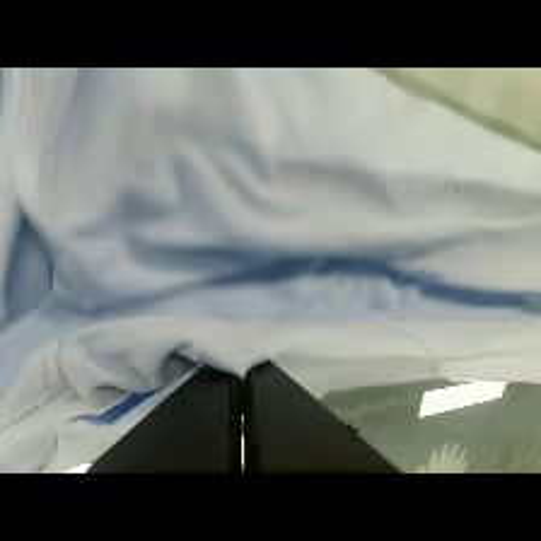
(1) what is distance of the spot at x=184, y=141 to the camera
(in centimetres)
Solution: Estimated at 27.3 cm.
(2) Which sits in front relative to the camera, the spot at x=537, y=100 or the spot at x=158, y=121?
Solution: The spot at x=158, y=121 is nearer the lens.
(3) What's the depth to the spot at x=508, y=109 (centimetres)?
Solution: It's roughly 44.1 cm from the lens.
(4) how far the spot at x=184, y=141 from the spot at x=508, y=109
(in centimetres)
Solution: Estimated: 29.0 cm.
